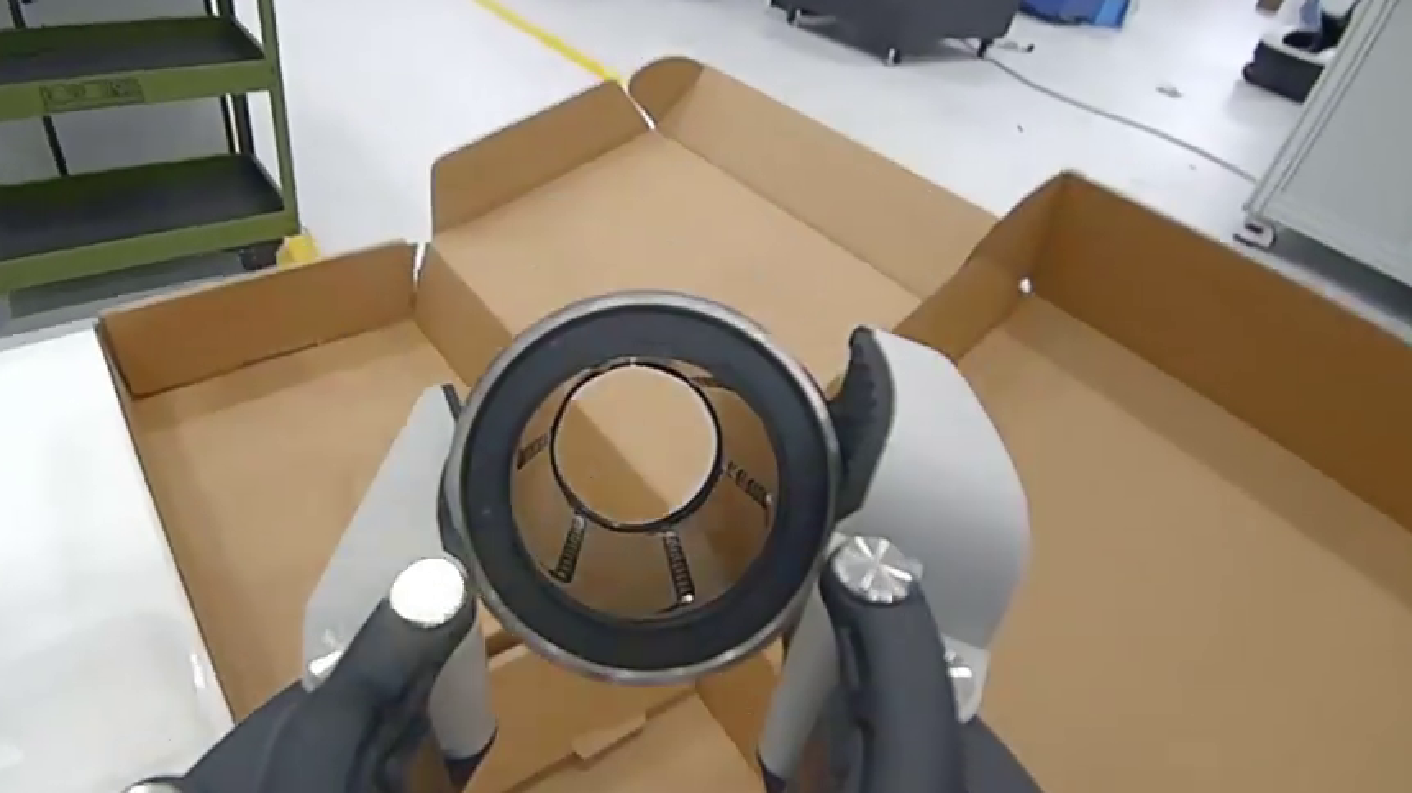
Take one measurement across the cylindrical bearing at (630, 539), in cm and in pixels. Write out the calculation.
Real span ~ 5.0 cm
Endpoints: (600, 676), (684, 297)
Span in pixels = sqrt((684 - 600)**2 + (676 - 297)**2) = 388 px
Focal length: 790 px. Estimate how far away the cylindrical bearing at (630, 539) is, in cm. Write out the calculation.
Distance = focal length * real span / span in pixels = 790 * 5.0 / 388 = 10.2 cm
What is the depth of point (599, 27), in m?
3.145
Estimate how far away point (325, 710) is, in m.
0.075
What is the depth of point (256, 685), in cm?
37.2
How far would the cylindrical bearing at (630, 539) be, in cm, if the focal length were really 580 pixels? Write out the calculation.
Distance = focal length * real span / span in pixels = 580 * 5.0 / 388 = 7.5 cm
